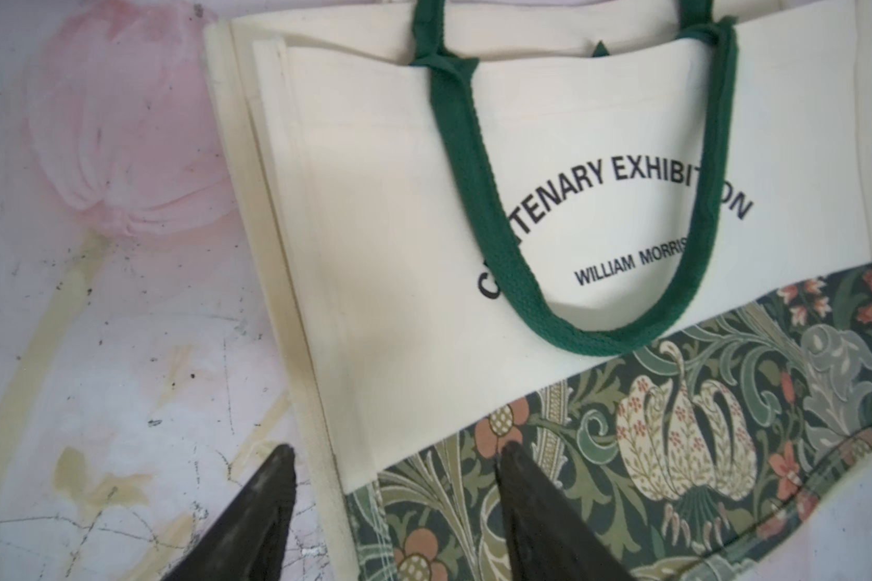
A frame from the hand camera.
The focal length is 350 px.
You're looking through the wrist camera. How would you move to aim straight at the green handle? No need to be exact. Write numbers in words.
Answer:
two centimetres to the right / nine centimetres up
What is the depth gap between the gripper fingertips and the floral cloth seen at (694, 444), along the approach direction only? No need to be exact. Write numbers in words.
Answer:
seven centimetres
My fingers vs the floral cloth: how far apart, left to right? No need to be exact. Write numbers in words.
Answer:
sixteen centimetres to the right
The green handle: still ahead of the fingertips after they advance 20 centimetres in the direction they face? (yes/no)
Answer:
no
